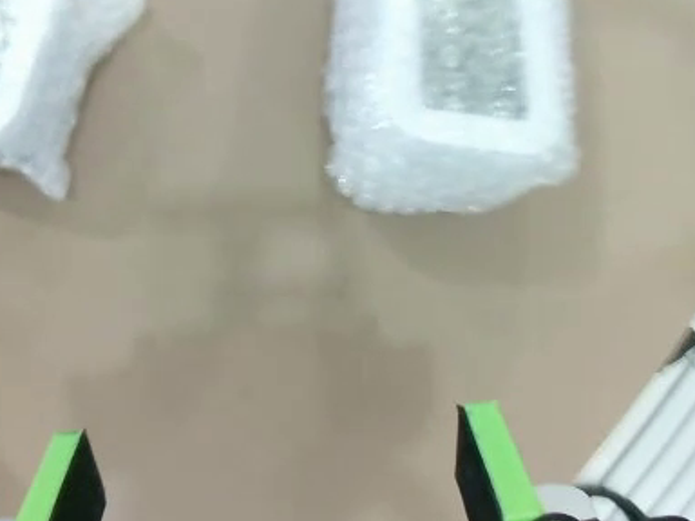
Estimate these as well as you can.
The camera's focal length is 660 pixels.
camera depth of the surface at 444,160 (centimeters): 22.2
camera depth of the surface at 379,413 (centimeters): 29.0
camera depth of the surface at 619,456 (centimeters): 45.5
camera depth of the surface at 350,210 (centimeters): 28.7
camera depth of the surface at 417,75 (centimeters): 21.7
